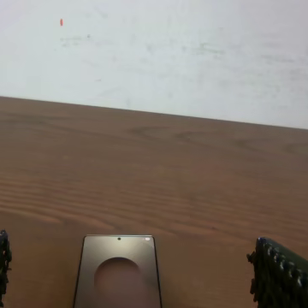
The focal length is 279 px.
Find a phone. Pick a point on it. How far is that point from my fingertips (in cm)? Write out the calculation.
Where the fingertips would meet: at (134, 252), depth ≈ 9.5 cm
Phone: at (116, 270), depth ≈ 27.5 cm
Forward = object depth - fingertip depth = 27.5 - 9.5 = 18.0 cm
Right of the fingertips ≈ -1.9 cm
Down from the fingertips ≈ 8.1 cm
Straight-line distance = sqrt(forward^2 + right^2 + down^2) = sqrt(18.0^2 + (-1.9)^2 + 8.1^2) = 19.8 cm
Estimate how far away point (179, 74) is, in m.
0.570
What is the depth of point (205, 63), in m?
0.556
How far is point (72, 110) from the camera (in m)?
0.583
